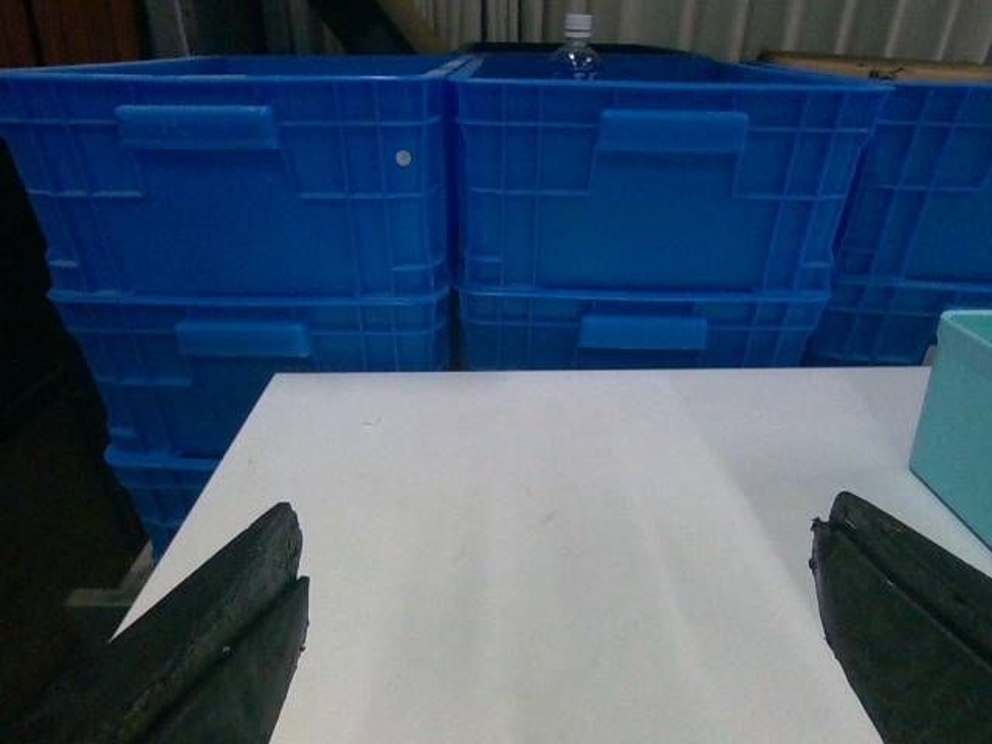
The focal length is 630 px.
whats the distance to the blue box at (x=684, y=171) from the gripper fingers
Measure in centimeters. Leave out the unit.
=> 42.7
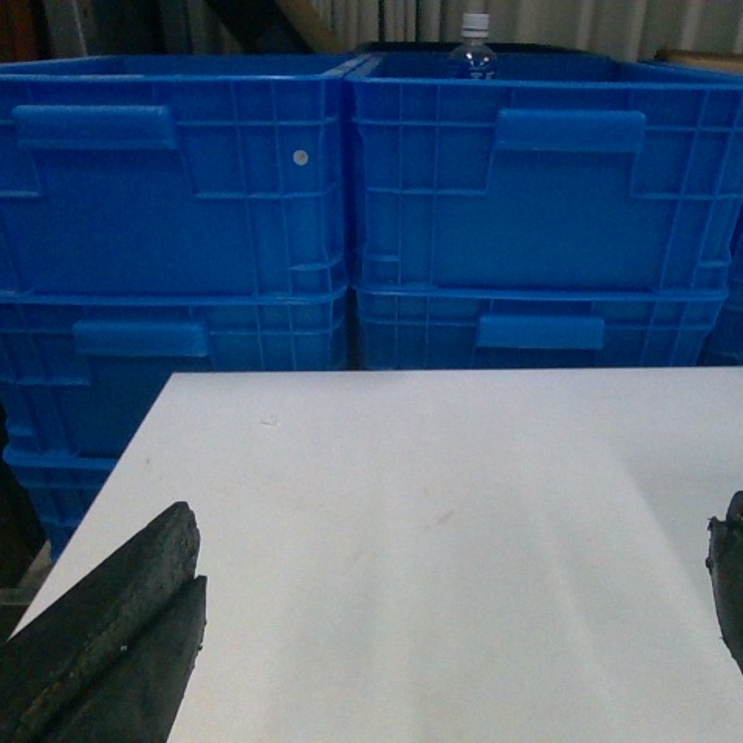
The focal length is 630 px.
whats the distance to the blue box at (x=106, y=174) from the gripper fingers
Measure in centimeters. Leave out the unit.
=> 43.0
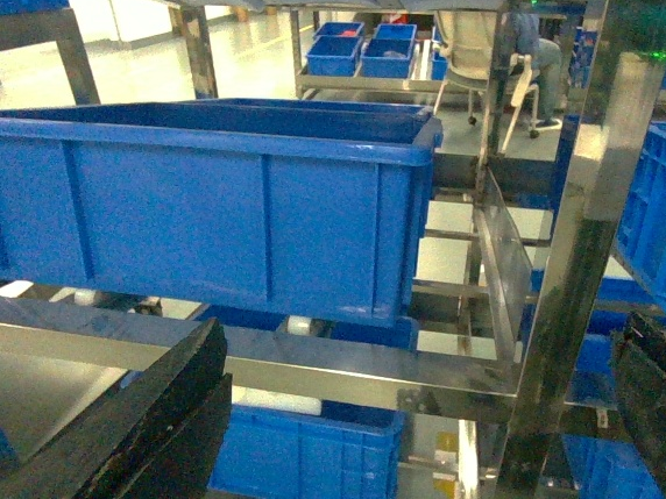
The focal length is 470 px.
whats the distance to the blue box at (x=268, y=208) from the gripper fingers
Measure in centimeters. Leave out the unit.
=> 33.8
